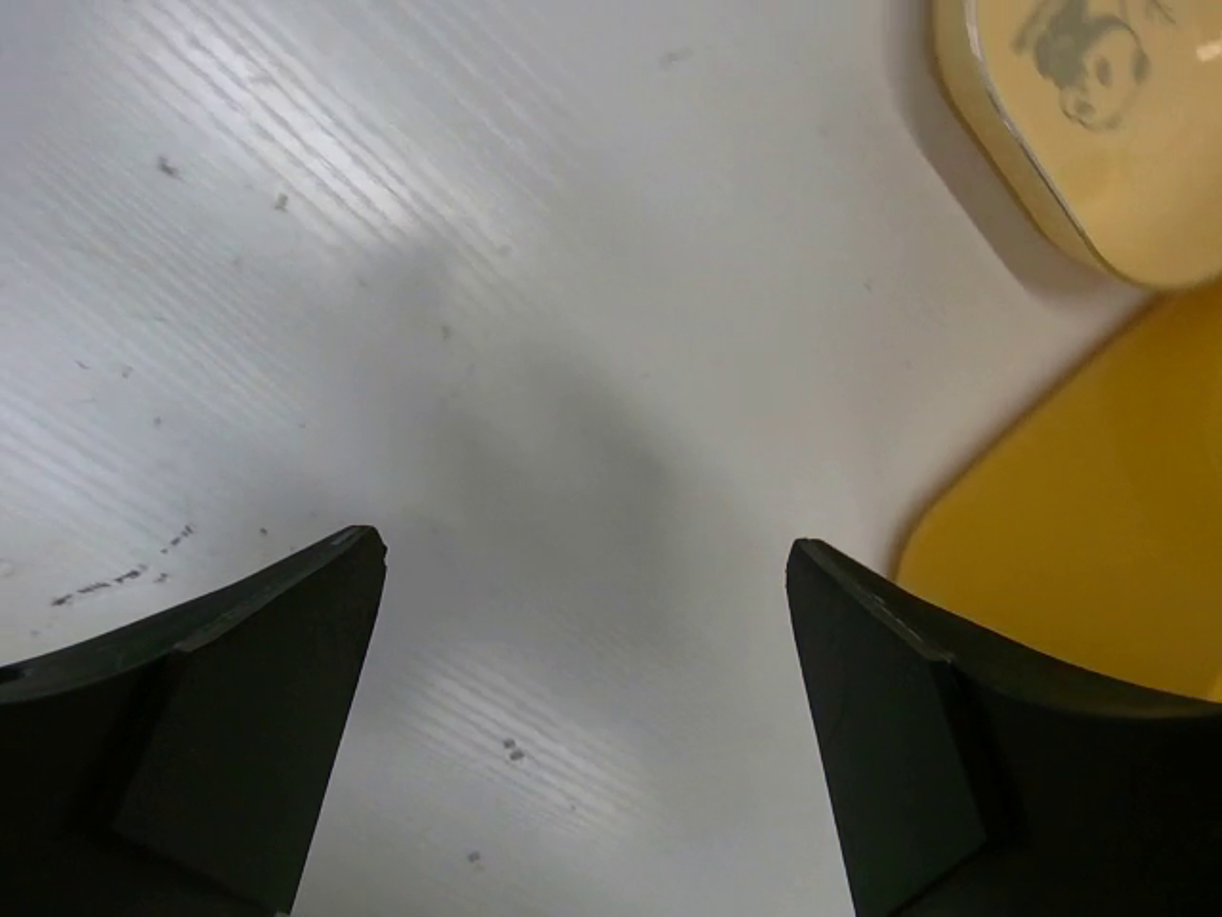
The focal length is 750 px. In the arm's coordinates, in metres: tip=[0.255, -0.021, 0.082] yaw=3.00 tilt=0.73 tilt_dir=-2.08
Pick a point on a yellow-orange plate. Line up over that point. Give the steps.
Yellow-orange plate: pixel (1070, 115)
Where the gripper would land: (515, 472)
Error right in the image ~ 0.179 m
Error up in the image ~ 0.108 m
Image right, in the arm's axes = (cos(yaw), sin(yaw)) = (cos(3.00), sin(3.00)) = (-0.990, 0.141)
Image up, in the arm's axes = (-sin(yaw), cos(yaw)) = (-0.141, -0.990)
Move = error right * image right + error up * image up = 0.179 * (-0.990, 0.141) + 0.108 * (-0.141, -0.990) = (-0.192, -0.082) m
New position = tip + move = (0.255, -0.021) + (-0.192, -0.082) = (0.063, -0.103) m
Length of the move = sqrt((-0.192)**2 + (-0.082)**2) = 0.209 m
Lined up before moving (within 0.02 m)? 0.209 >= 0.02, so no
